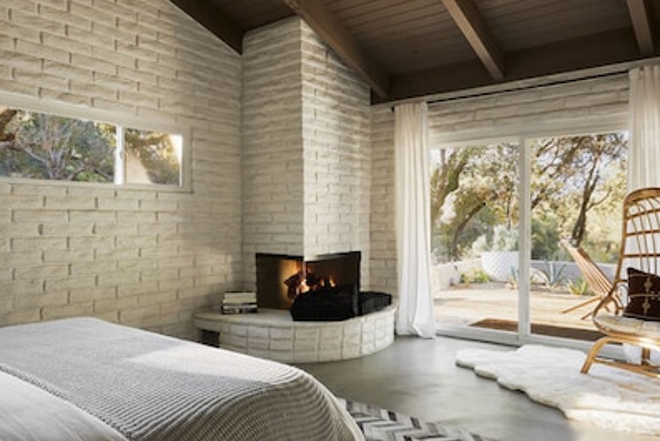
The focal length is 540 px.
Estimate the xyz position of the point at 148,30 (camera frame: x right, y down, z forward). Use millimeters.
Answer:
(-1403, -1465, 4097)

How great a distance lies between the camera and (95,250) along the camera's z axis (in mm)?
3754

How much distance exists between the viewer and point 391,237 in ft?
17.3

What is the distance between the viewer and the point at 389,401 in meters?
3.26

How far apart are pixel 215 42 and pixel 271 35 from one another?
1.62 feet

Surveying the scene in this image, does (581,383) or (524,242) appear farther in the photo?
(524,242)

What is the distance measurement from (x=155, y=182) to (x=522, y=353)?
3.11 metres

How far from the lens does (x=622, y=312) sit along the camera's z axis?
3.85m

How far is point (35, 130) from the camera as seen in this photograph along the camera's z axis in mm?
3436

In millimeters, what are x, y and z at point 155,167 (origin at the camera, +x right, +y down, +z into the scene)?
(-1360, -415, 4146)

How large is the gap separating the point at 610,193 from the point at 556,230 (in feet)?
1.64

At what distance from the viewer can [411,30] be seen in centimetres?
454

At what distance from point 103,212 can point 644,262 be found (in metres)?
3.84

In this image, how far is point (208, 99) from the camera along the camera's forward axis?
4.53 metres

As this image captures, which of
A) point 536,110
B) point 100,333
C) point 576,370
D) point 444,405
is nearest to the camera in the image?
point 100,333

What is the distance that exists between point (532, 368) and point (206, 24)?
12.0 ft

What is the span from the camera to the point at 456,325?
513 centimetres

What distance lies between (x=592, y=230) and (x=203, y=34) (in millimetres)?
3608

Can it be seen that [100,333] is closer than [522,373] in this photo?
Yes

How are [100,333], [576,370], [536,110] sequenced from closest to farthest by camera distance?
[100,333]
[576,370]
[536,110]

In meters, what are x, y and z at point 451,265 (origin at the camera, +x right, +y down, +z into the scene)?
(1.13, 0.42, 5.19)

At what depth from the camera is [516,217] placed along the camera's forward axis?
483 cm

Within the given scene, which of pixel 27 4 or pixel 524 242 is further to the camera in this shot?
pixel 524 242
